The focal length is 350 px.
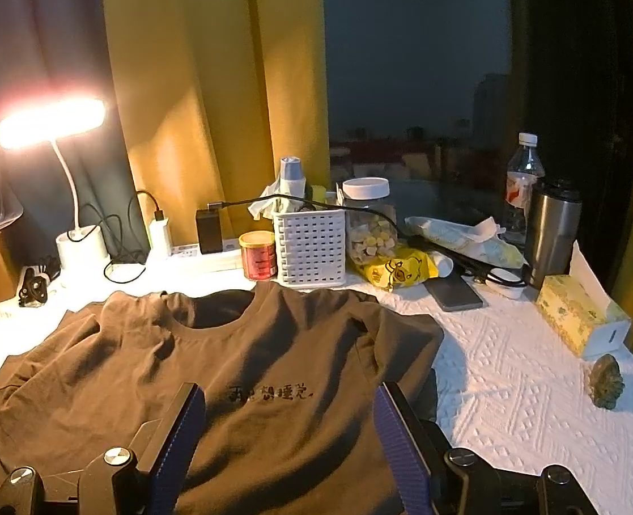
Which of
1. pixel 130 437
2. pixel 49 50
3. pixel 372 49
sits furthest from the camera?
pixel 372 49

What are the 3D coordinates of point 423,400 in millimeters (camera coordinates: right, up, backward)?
(99, -127, -287)

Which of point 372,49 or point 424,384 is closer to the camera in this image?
point 424,384

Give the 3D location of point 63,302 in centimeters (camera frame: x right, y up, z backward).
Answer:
(-40.7, -6.2, -45.2)

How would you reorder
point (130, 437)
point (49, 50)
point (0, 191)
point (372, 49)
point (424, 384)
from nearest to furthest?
point (130, 437) → point (424, 384) → point (49, 50) → point (0, 191) → point (372, 49)

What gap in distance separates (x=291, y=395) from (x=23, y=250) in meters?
0.634

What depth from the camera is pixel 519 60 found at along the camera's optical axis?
725 mm

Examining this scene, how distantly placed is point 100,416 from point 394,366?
11.69 inches

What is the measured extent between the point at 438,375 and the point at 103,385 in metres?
0.361

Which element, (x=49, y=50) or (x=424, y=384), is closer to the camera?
(x=424, y=384)

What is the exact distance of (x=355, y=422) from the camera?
0.272 meters

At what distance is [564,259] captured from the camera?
43.3 centimetres

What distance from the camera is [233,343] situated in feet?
1.257

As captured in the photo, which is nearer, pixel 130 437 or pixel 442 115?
pixel 130 437

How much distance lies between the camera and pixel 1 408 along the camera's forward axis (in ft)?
0.758

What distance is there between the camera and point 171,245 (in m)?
0.551

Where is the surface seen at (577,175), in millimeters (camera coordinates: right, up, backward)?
(700, 239, -725)

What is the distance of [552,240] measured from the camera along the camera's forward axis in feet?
1.430

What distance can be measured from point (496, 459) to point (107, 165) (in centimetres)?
66.3

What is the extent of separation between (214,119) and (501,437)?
54.3 centimetres

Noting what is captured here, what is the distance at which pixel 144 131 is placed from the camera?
18.72 inches

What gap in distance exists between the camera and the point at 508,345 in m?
0.364

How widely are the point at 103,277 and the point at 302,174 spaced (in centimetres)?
38.4
